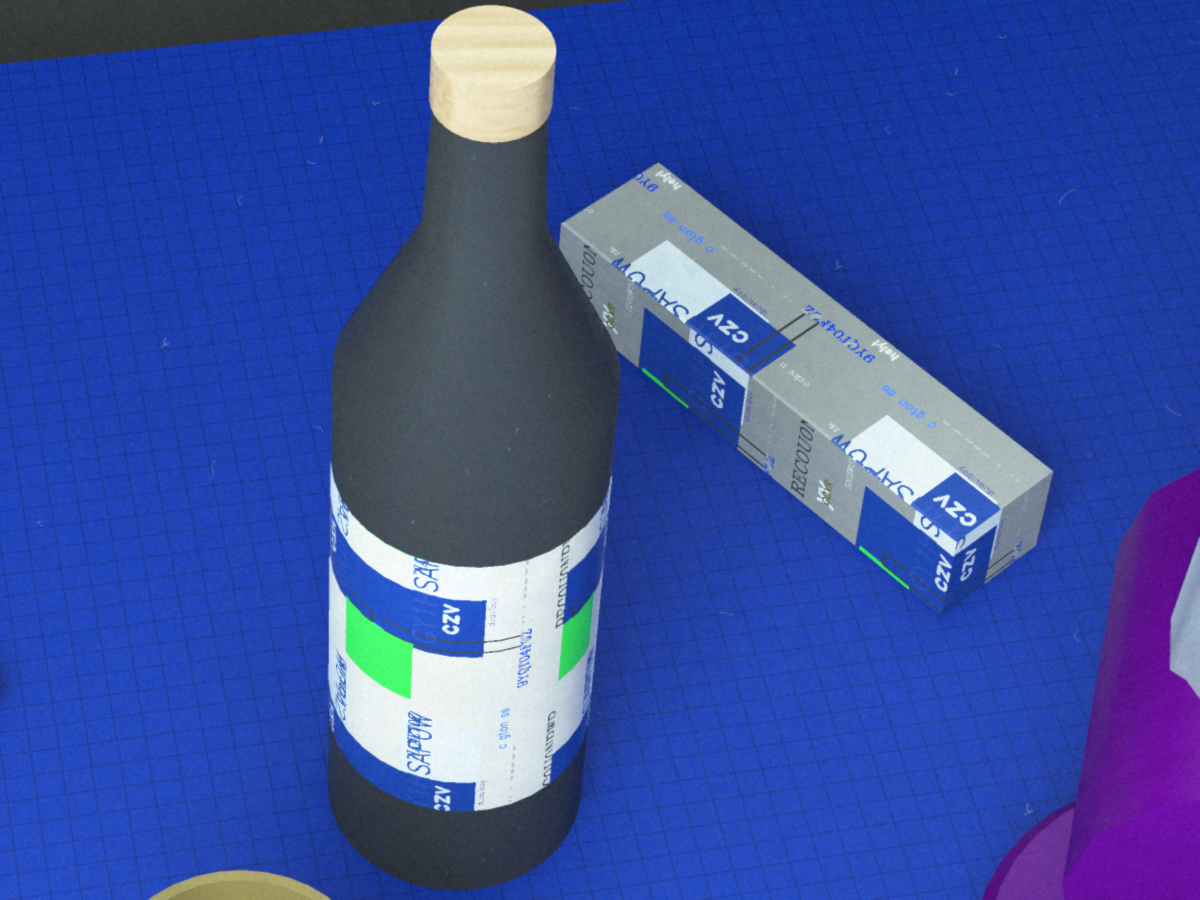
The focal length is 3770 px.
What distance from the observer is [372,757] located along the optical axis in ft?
3.514

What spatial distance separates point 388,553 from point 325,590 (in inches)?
7.14

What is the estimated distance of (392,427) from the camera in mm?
966

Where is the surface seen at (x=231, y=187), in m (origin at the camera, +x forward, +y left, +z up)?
(1.290, 0.126, 0.090)

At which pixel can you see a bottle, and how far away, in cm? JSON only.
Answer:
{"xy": [469, 495], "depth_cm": 97.1}

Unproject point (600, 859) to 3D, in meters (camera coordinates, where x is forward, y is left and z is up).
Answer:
(1.116, 0.000, -0.121)

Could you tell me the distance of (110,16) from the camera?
4.849ft

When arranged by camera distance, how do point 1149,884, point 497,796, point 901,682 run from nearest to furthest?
point 1149,884, point 497,796, point 901,682

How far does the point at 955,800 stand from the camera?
3.734 feet

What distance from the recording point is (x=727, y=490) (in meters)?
1.214

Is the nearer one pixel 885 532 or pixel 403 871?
pixel 403 871

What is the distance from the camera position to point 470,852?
3.582ft

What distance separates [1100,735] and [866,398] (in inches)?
9.68

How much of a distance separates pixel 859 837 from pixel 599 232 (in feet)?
0.750

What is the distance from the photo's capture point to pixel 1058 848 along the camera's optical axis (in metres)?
1.086

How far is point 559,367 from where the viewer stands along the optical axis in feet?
3.156

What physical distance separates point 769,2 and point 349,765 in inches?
15.81

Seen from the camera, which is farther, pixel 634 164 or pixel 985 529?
pixel 634 164
